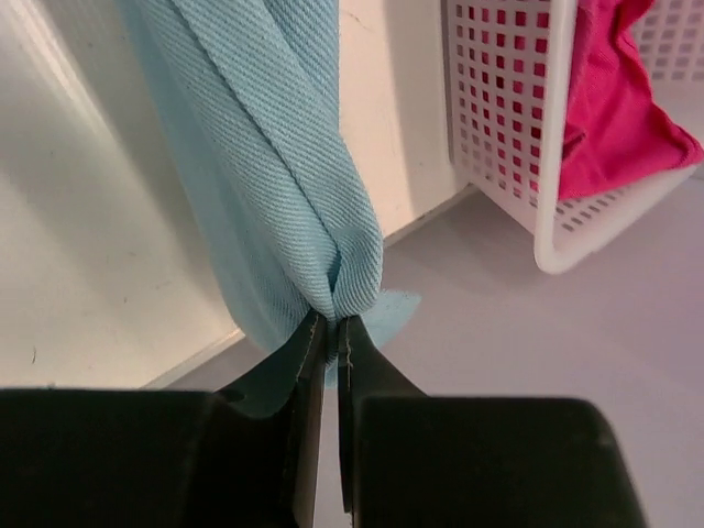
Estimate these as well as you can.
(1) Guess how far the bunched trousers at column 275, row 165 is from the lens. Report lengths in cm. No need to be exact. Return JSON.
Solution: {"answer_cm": 13}
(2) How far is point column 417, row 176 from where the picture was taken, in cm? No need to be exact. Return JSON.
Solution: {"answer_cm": 31}
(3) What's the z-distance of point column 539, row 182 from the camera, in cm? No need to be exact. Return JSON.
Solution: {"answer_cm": 22}
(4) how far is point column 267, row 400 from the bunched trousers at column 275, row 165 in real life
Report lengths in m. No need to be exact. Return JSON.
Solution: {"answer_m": 0.08}
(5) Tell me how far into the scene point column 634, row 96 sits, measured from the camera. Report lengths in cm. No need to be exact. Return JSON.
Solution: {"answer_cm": 33}
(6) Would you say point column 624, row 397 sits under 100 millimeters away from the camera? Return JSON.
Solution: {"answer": false}
